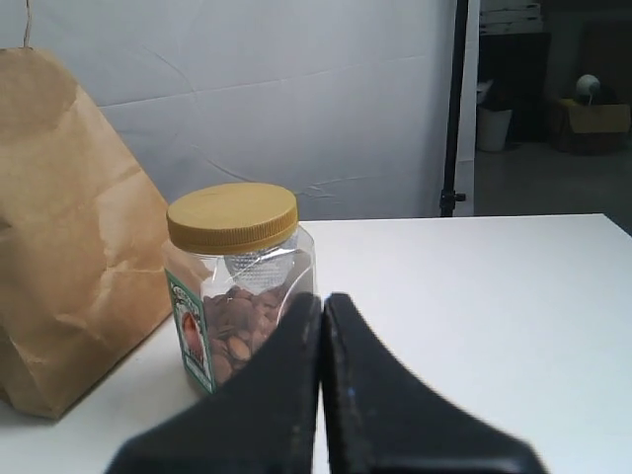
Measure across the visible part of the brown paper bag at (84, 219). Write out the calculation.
True size ≈ 26.5 cm
Edges: (84, 93), (84, 392)
Size in the image = 392 - 93 = 299 px
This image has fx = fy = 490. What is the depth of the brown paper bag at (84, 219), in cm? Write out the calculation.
Distance from the camera = focal length * true size / size in the image = 490 * 26.5 / 299 = 43.4 cm
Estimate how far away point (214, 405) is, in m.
0.068
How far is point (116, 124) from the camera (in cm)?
89.3
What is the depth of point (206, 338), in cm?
34.9
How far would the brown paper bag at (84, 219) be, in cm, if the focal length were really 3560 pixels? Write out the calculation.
Distance from the camera = focal length * true size / size in the image = 3560 * 26.5 / 299 = 315.5 cm
